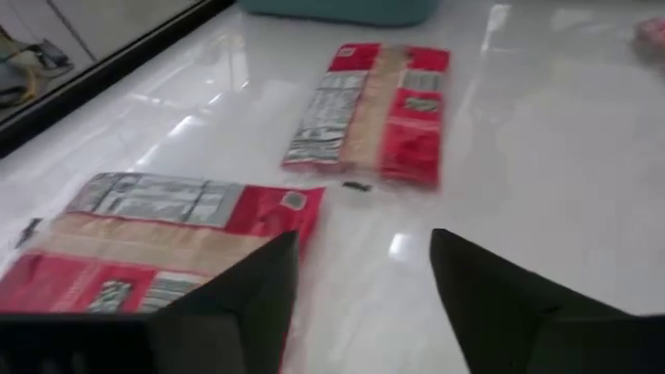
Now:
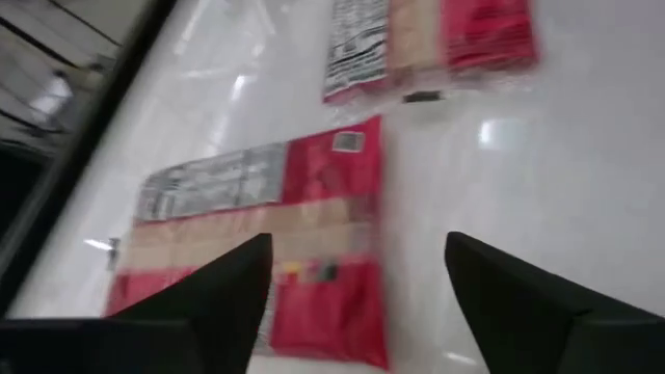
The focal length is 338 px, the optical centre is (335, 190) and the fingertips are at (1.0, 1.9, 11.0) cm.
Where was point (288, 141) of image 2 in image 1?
[245, 185]
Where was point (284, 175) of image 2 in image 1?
[233, 209]
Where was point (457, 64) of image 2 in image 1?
[387, 173]
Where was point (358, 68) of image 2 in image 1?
[318, 150]
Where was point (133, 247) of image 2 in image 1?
[57, 232]
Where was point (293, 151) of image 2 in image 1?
[247, 193]
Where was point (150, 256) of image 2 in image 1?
[74, 243]
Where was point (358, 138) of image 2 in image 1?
[303, 200]
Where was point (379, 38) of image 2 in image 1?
[338, 135]
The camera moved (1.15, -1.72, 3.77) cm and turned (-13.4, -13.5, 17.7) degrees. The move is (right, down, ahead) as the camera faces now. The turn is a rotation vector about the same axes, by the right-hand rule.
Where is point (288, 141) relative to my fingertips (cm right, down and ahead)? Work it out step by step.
Same point in image 1: (245, 185)
Lens distortion: small
Without the rotation = (245, 185) rotated by (13.4, 13.5, -17.7) degrees = (315, 122)
Parallax in x = 315 - 288 = 27 px
Pixels from centre = 315 - 335 = -20 px
Depth = (focal length · move right - pixels from centre · move ahead) / parallax = (338 · 1.15 - (-20) · 3.77) / 27 = (388.7 - (-75.4)) / 27 = 464.1 / 27 = 17.2 cm
Right of the camera = (x - centre x) · depth / focal length = (288 - 335) · 17.2 / 338 = -2.4 cm
Down from the camera = (y - centre y) · depth / focal length = (141 - 190) · 17.2 / 338 = -2.5 cm
Offset = (right, down, depth) - fingertips = (-2.4, -2.5, 17.2) - (1.0, 1.9, 11.0) = (-3.4, -4.4, 6.2) cm
Between the fingers? no
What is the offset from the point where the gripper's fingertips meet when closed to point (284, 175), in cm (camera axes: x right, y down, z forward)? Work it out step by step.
Same point in image 1: (233, 209)
Lens distortion: small
Without the rotation = (233, 209) rotated by (13.4, 13.5, -17.7) degrees = (312, 148)
Parallax in x = 312 - 284 = 28 px
Pixels from centre = 312 - 335 = -23 px
Depth = (focal length · move right - pixels from centre · move ahead) / parallax = (338 · 1.15 - (-23) · 3.77) / 28 = (388.7 - (-86.71)) / 28 = 475.41 / 28 = 17.0 cm
Right of the camera = (x - centre x) · depth / focal length = (284 - 335) · 17.0 / 338 = -2.6 cm
Down from the camera = (y - centre y) · depth / focal length = (175 - 190) · 17.0 / 338 = -0.8 cm
Offset = (right, down, depth) - fingertips = (-2.6, -0.8, 17.0) - (1.0, 1.9, 11.0) = (-3.6, -2.7, 6.0) cm
Between the fingers? no
